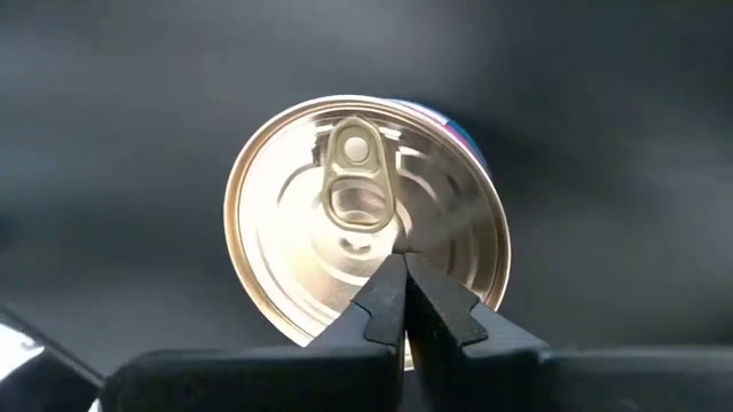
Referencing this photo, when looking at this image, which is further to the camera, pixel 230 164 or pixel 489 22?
pixel 230 164

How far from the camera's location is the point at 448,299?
7.6 cm

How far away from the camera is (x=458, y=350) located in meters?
0.060

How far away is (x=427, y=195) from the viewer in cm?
10.8

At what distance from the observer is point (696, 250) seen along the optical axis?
0.398ft

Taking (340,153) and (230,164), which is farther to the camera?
(230,164)

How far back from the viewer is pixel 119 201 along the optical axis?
7.41 inches

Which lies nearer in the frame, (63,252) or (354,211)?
(354,211)

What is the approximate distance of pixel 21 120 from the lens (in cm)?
18.9

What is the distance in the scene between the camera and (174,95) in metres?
0.158

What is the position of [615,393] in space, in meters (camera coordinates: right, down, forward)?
(0.023, 0.018, 0.035)

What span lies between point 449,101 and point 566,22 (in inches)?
1.59

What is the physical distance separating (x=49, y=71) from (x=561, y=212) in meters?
0.231

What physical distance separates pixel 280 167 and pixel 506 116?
7.6 centimetres

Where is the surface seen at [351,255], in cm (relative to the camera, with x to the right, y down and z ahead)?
(-0.7, 1.5, 11.7)

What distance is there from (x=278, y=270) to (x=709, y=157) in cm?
13.9

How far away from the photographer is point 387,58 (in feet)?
0.420
